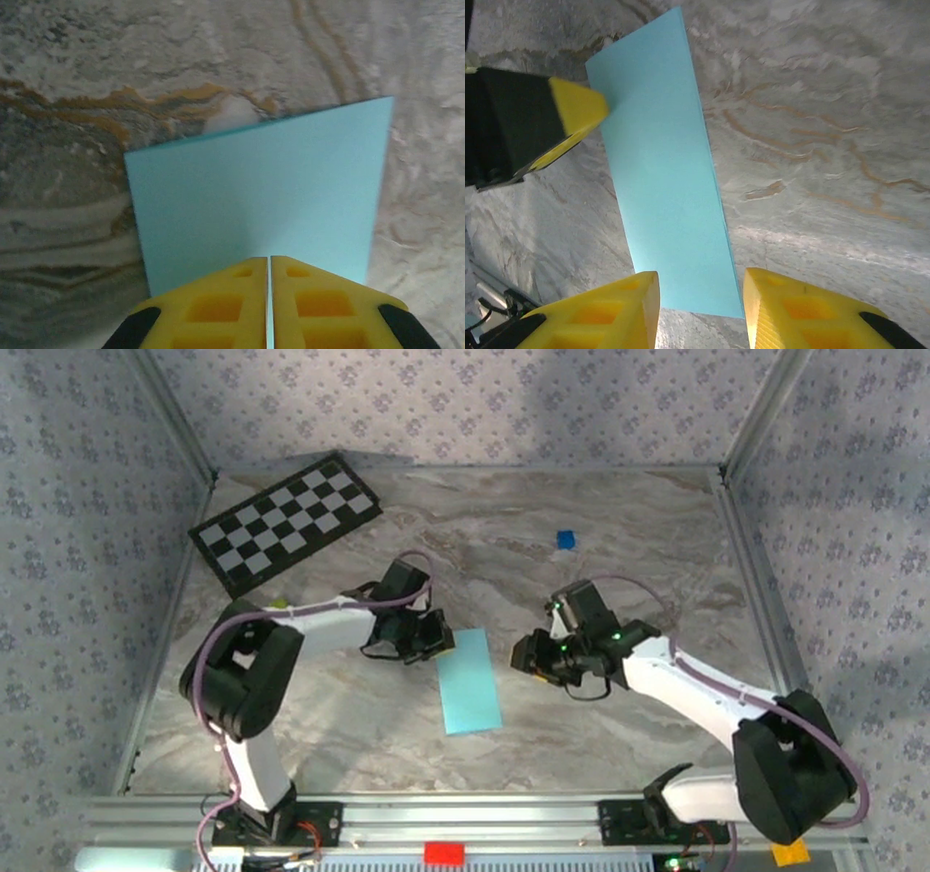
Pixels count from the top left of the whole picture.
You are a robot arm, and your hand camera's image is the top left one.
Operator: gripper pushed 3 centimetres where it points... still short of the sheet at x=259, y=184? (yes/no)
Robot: no
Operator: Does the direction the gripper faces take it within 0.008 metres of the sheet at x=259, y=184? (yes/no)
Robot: no
